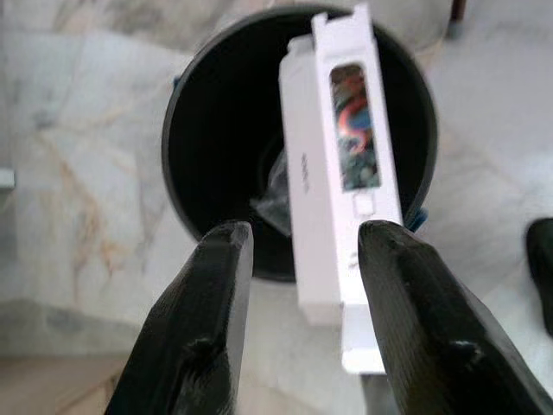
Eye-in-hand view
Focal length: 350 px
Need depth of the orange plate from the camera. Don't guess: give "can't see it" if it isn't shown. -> can't see it
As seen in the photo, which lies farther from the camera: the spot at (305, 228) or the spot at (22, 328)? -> I think the spot at (22, 328).
